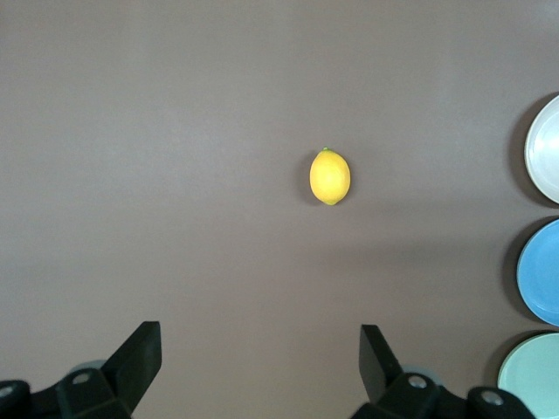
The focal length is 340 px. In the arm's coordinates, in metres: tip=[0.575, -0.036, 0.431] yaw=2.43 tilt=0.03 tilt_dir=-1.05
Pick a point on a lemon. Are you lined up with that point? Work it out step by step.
Lemon: at (330, 176)
Spot straight below the gripper: (284, 229)
Gap right in the image ≈ 0.076 m
Gap up in the image ≈ 0.089 m
Image right, in the arm's axes = (cos(yaw), sin(yaw)) = (cos(2.43), sin(2.43)) = (-0.757, 0.653)
Image up, in the arm's axes = (-sin(yaw), cos(yaw)) = (-0.653, -0.757)
Move = gap right × image right + gap up × image up = 0.076 × (-0.757, 0.653) + 0.089 × (-0.653, -0.757) = (-0.116, -0.018) m
Target = tip + move = (0.575, -0.036) + (-0.116, -0.018) = (0.459, -0.054) m
Distance to move = √((-0.116)² + (-0.018)²) = 0.117 m
Lined up (within 0.02 m)? 0.117 ≥ 0.02, so no
